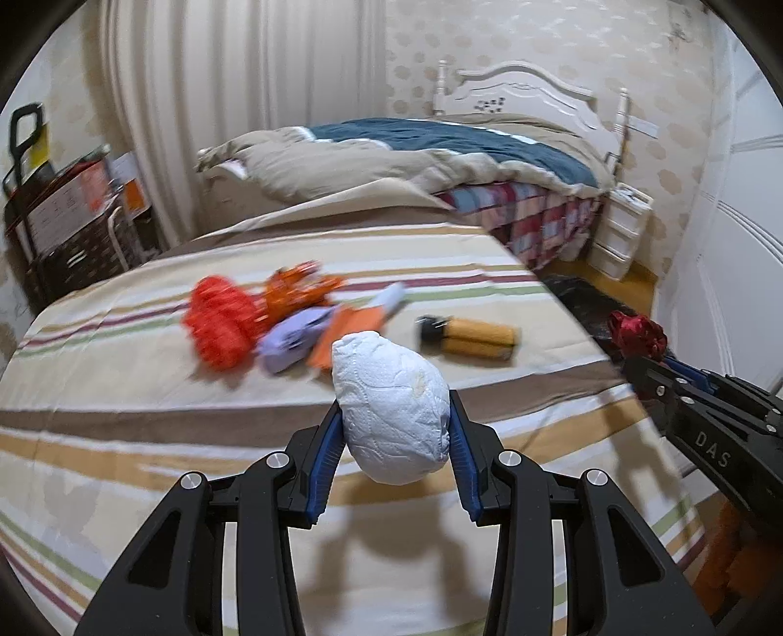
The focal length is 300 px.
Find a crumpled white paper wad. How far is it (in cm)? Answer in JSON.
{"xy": [392, 411], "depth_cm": 9.4}
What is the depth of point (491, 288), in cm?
26.5
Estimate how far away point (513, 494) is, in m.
0.062
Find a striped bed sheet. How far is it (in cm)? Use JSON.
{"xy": [147, 441], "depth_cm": 14.1}
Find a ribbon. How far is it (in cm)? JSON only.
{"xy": [636, 333], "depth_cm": 13.6}
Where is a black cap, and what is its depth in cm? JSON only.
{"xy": [432, 331], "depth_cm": 20.3}
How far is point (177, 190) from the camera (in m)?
1.310
